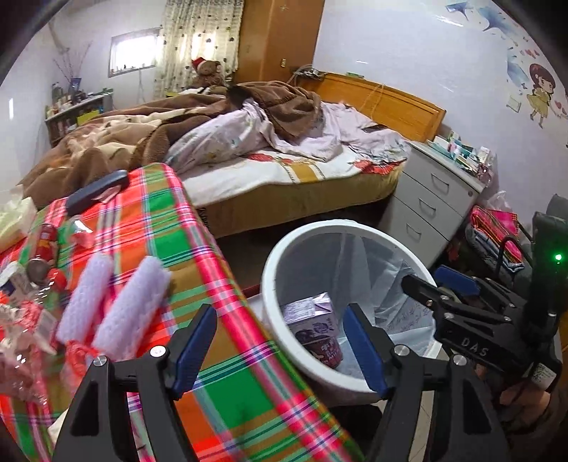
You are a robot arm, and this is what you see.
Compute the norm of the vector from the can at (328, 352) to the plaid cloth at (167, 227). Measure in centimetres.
28.8 centimetres
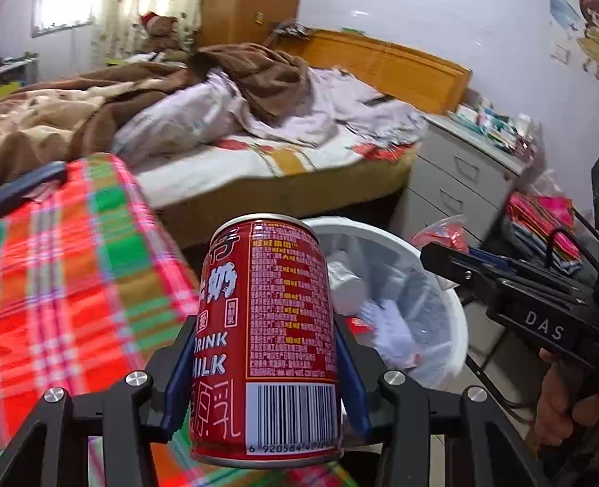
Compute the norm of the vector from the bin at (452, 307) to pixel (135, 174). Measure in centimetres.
65.2 centimetres
